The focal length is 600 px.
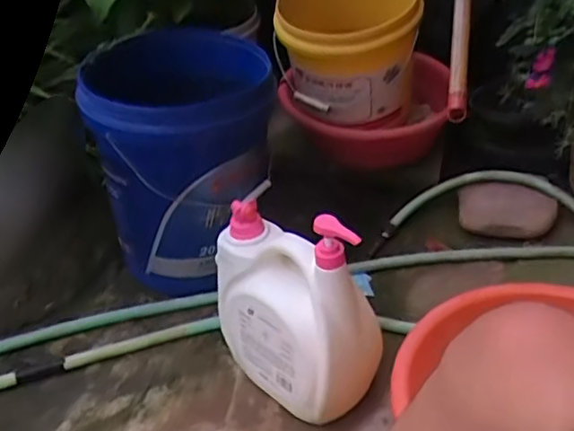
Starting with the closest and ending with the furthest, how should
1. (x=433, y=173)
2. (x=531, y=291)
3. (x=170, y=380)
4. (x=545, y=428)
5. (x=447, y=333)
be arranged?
1. (x=545, y=428)
2. (x=447, y=333)
3. (x=531, y=291)
4. (x=170, y=380)
5. (x=433, y=173)

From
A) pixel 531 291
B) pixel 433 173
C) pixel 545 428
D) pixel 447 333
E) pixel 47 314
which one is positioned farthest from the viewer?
pixel 433 173

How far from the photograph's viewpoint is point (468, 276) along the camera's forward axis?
1062 mm

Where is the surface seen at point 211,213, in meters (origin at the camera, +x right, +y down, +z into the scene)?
(-0.122, -0.004, 0.973)

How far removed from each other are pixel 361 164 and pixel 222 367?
503mm

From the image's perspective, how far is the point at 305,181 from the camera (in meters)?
1.336

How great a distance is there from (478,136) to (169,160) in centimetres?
59.6

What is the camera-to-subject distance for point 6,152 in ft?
3.328

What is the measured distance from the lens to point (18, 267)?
3.470ft

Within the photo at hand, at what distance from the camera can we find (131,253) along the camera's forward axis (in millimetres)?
1064

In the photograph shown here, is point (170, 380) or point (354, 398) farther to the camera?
point (170, 380)

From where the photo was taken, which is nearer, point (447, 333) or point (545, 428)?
point (545, 428)

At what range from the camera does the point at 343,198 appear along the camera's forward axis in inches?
52.95

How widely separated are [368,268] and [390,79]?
14.11 inches

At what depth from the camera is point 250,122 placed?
0.937m

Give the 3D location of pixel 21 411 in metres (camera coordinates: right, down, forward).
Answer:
(-0.393, 0.291, 0.897)

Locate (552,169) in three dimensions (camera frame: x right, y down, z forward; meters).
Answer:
(0.533, -0.093, 1.212)

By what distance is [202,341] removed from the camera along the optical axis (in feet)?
3.245

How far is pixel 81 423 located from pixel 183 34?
642 millimetres

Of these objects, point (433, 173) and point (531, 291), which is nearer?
point (531, 291)

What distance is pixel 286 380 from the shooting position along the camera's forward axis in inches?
32.40

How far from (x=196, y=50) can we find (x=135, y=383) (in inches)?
22.01

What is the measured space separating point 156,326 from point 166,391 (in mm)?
152
